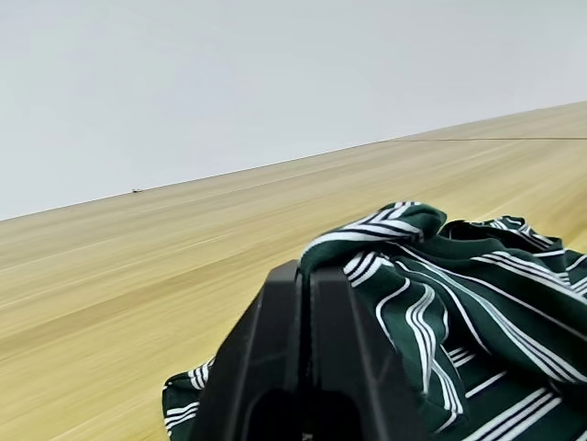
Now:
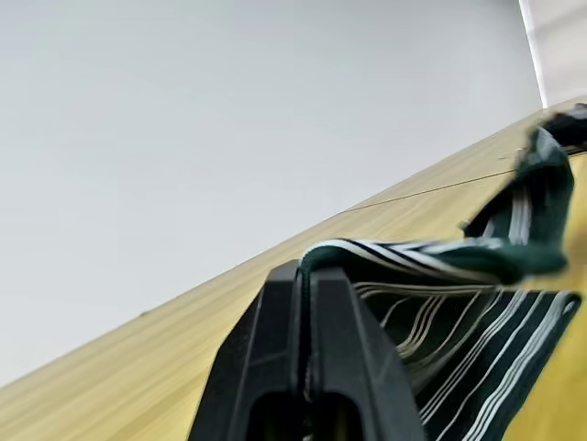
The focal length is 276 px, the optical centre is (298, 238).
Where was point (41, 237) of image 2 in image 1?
[17, 59]
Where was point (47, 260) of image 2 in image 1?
[21, 91]
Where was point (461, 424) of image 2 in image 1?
moved
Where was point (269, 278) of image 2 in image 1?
on the gripper
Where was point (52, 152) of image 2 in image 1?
out of view
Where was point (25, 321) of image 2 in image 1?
out of view
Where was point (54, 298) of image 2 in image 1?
[27, 142]
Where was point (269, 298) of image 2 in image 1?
on the gripper
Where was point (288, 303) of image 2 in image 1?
on the gripper
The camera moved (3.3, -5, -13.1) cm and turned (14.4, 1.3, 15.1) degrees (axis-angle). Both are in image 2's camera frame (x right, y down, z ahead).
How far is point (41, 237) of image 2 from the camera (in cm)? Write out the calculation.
In image 1: (17, 59)
Lens distortion: too large to triangulate
Depth ≈ 65.7 cm
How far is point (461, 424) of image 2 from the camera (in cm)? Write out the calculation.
In image 1: it moved, so can't triangulate
Depth ≈ 17.2 cm
